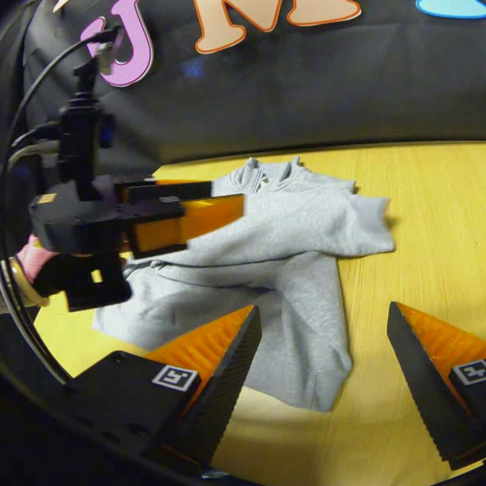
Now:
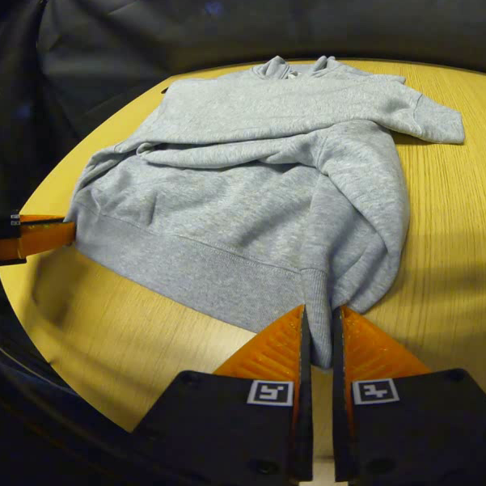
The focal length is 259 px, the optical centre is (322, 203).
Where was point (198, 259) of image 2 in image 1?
hidden
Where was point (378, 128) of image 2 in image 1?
[321, 255]
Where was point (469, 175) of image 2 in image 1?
[394, 280]
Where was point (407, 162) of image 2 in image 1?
[346, 276]
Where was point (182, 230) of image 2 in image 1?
hidden
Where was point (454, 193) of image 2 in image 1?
[379, 298]
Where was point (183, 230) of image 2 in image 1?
hidden
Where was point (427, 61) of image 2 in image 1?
[382, 142]
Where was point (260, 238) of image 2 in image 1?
hidden
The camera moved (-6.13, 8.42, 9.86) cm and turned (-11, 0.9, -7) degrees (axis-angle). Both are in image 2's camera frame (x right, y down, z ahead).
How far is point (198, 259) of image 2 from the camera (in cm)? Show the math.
Match in image 1: hidden, so can't triangulate
Estimated depth: about 16.7 cm
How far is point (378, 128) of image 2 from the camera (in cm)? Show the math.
Match in image 1: (321, 255)
Lens distortion: too large to triangulate
Estimated depth: about 22.6 cm
